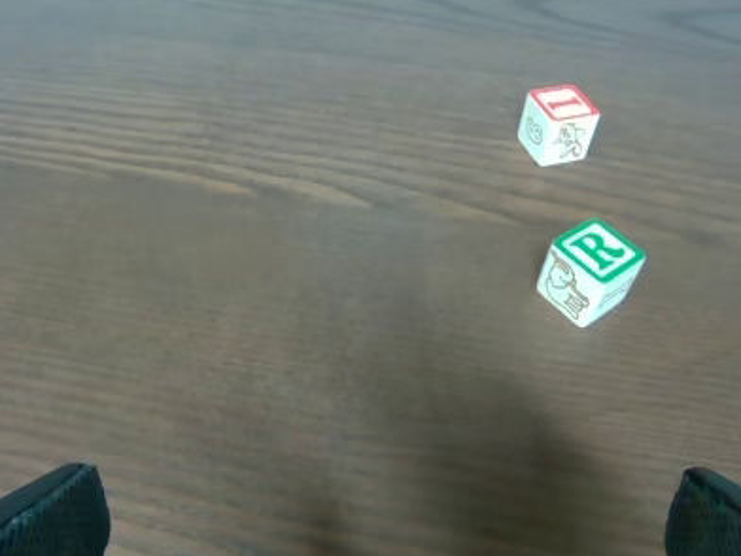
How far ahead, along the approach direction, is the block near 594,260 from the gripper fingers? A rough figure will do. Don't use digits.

Sixteen centimetres.

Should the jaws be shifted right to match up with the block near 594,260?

Yes.

